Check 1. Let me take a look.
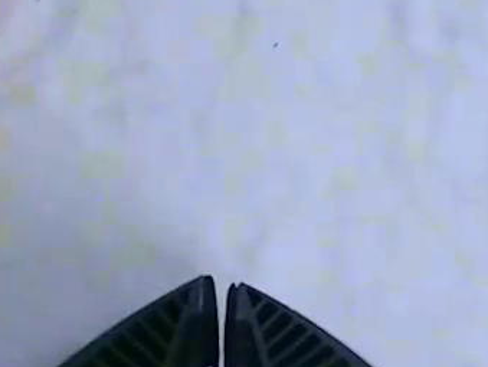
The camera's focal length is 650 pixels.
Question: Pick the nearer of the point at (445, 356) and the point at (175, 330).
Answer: the point at (175, 330)

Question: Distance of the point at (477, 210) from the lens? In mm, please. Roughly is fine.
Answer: around 149 millimetres

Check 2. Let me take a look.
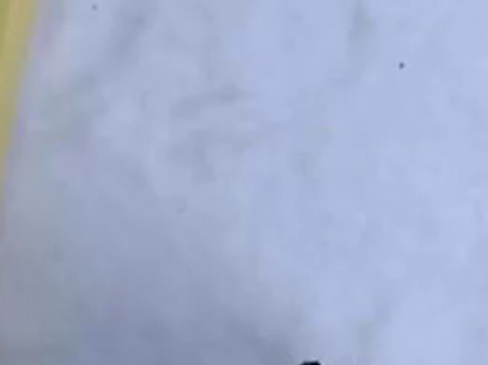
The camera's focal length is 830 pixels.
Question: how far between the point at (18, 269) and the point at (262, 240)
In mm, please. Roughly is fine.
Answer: around 38 millimetres

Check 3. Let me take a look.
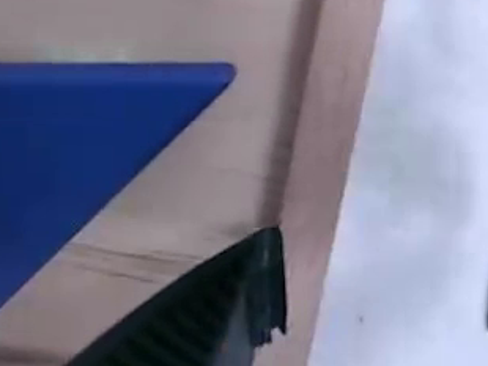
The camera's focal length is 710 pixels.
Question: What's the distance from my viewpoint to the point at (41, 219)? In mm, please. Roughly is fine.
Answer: around 139 millimetres

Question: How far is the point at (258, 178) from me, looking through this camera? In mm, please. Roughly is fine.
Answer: around 136 millimetres

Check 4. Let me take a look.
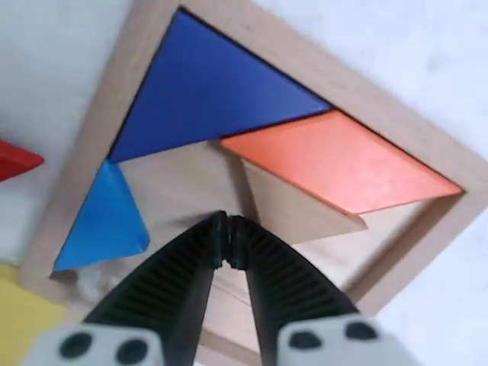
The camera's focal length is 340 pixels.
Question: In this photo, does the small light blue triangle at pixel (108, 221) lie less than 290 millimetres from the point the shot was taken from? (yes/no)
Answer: yes

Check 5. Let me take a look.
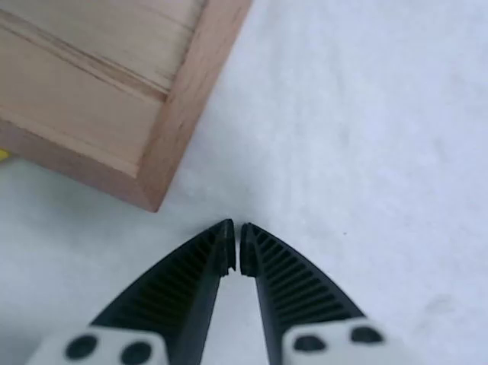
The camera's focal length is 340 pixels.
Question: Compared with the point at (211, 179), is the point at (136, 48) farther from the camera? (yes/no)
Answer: no

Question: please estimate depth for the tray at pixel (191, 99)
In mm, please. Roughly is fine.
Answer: around 102 millimetres

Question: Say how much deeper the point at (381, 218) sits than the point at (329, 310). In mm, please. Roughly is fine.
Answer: around 38 millimetres

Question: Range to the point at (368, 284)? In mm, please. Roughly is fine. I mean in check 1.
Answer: around 143 millimetres

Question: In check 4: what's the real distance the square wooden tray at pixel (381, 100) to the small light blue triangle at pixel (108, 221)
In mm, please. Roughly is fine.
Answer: around 96 millimetres

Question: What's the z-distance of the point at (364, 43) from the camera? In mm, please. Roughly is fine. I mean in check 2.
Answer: around 146 millimetres

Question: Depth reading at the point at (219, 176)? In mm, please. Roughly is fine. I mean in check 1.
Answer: around 141 millimetres

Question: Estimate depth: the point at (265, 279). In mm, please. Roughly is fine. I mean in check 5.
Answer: around 97 millimetres

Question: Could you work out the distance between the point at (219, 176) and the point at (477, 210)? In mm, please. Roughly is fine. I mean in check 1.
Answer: around 60 millimetres

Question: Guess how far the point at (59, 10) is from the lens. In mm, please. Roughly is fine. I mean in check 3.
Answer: around 126 millimetres

